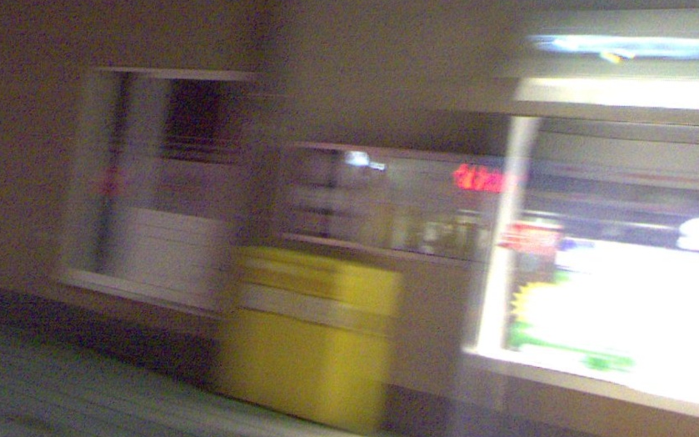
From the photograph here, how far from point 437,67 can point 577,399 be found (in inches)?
101

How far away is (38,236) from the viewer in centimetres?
829

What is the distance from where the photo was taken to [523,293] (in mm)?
2781

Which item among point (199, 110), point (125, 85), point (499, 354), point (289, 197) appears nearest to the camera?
point (499, 354)

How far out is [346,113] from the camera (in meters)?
6.97

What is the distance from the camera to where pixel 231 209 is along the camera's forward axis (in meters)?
7.43

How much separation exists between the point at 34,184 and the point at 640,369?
19.5 ft

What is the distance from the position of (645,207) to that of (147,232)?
6073 mm

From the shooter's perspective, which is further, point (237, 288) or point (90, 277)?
point (90, 277)

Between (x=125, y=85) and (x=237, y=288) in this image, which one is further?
(x=125, y=85)

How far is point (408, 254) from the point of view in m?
6.60

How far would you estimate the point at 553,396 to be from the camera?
6.13m

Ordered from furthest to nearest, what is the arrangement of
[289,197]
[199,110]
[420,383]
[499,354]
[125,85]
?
[199,110] > [125,85] > [289,197] > [420,383] > [499,354]

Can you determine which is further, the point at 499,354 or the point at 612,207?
the point at 612,207

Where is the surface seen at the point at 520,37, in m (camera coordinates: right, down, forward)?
(1.23, -1.29, 6.46)

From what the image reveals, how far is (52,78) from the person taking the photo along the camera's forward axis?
8377mm

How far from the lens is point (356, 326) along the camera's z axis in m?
6.36

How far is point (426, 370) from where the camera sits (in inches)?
258

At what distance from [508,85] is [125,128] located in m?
4.63

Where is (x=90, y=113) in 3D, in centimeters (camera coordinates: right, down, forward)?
(-265, -105, 814)

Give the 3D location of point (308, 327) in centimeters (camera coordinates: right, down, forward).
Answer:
(-33, 82, 650)

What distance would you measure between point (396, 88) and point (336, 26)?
779mm

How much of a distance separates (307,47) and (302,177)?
1.07 m
